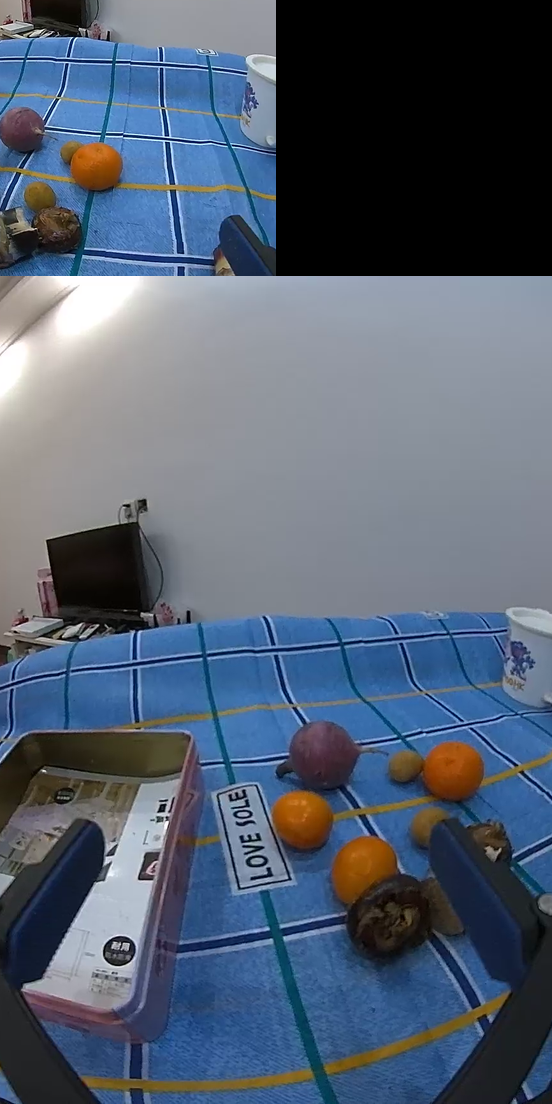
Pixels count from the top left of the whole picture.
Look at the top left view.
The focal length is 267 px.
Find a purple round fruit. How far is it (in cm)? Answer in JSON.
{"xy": [21, 129], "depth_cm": 27.0}
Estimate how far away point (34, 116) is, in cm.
28.3
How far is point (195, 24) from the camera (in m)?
1.276
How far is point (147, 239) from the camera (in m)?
0.202
